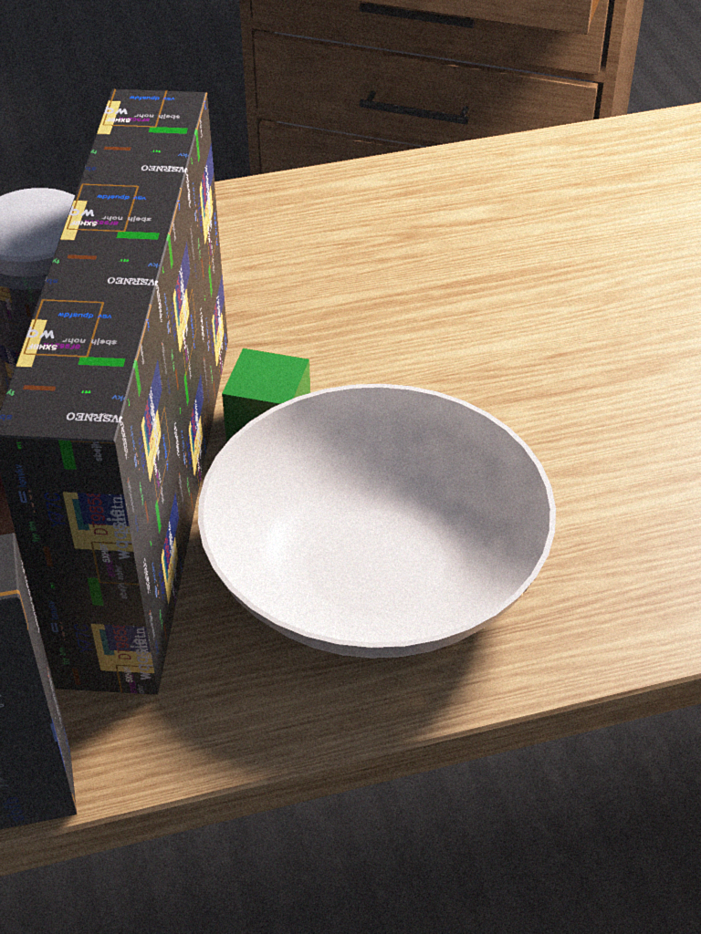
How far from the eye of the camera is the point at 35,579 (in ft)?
2.330

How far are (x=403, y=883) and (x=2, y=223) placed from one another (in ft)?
2.757

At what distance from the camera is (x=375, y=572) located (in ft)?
2.715

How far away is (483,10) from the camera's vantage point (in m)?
1.722

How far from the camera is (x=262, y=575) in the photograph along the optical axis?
0.814 m

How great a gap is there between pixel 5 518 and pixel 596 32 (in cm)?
128.2

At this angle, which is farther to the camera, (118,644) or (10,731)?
(118,644)

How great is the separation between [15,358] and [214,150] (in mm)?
1507

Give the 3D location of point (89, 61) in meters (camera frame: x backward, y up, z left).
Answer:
(-2.530, 0.707, 0.454)

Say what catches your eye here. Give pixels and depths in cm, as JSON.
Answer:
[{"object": "box", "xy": [120, 395], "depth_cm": 65.8}]

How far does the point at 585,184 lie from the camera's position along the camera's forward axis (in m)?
1.099

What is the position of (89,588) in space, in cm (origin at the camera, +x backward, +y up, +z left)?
(-71.2, -6.0, 12.8)

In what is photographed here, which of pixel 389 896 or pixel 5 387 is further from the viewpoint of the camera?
pixel 389 896

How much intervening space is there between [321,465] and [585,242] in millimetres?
306

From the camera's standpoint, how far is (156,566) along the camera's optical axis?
751 millimetres

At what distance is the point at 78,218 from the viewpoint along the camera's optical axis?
752 millimetres

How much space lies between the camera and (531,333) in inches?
38.53

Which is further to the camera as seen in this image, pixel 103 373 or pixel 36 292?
pixel 36 292
